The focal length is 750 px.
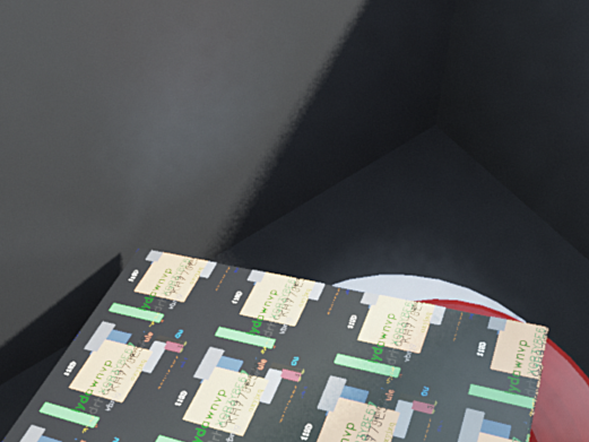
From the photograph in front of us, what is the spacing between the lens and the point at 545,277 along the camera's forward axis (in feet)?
1.45

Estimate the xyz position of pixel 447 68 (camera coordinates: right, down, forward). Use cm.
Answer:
(9.5, -9.5, 47.0)

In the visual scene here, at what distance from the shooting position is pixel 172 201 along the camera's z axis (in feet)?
1.30

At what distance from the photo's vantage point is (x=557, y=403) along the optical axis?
1.232ft

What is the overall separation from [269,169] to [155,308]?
0.372 ft

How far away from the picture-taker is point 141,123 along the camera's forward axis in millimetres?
346

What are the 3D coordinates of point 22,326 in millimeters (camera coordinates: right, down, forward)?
(-141, 54, 392)

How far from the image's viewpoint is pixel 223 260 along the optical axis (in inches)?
17.98

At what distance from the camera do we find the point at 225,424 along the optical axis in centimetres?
30.7

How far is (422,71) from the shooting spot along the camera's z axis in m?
0.46

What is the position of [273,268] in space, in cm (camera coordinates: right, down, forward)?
(-1.3, 2.8, 45.2)

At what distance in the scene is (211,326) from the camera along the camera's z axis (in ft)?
1.14

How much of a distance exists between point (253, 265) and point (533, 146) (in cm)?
17.9

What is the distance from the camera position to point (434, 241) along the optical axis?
1.504 feet
